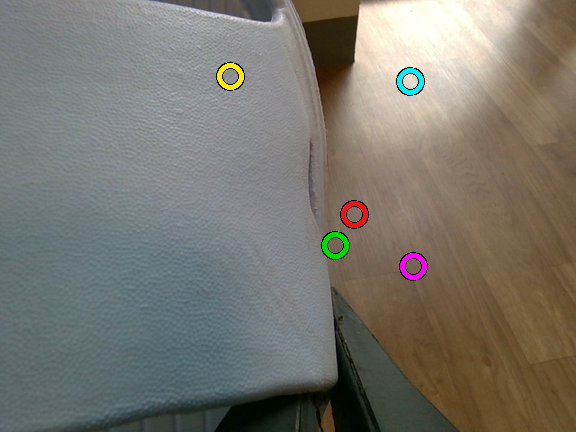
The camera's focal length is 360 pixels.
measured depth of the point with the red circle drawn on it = 621 mm
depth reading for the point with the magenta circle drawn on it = 557 mm
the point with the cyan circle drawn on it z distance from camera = 826 mm
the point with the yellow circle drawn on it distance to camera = 74 mm
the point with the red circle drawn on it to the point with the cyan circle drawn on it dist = 411 mm
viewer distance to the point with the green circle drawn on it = 591 mm
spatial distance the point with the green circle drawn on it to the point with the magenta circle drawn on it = 127 mm
